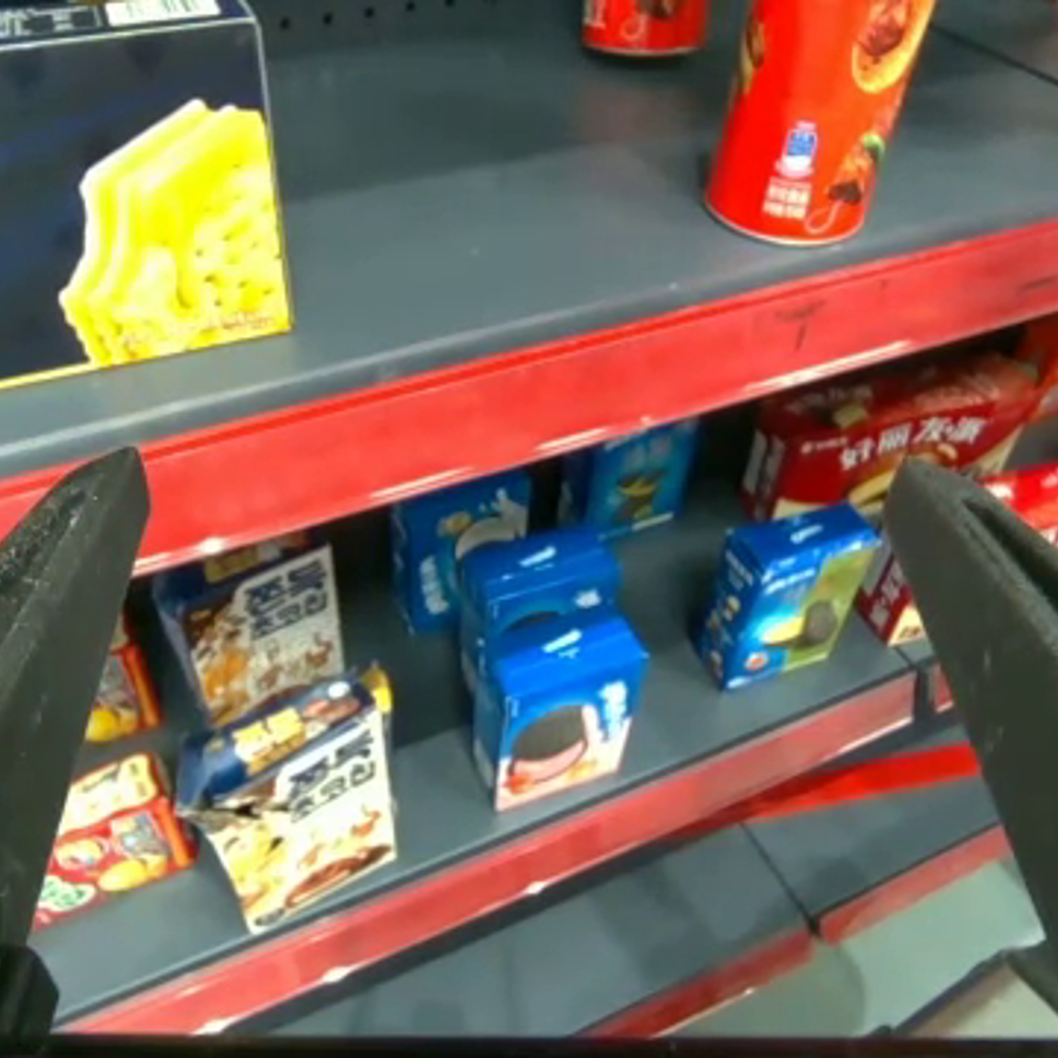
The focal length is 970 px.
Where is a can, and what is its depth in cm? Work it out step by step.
Location: (830, 48)
Endpoints: (735, 84), (889, 133)
Span in the image = √((889 − 735)² + (133 − 84)²) = 162 px
Real span ≈ 6.0 cm
Distance = focal length × real span ÷ span in the image = 970 × 6.0 ÷ 162 = 35.9 cm
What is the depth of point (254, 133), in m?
0.28
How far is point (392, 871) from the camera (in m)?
0.62
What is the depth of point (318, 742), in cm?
51.6
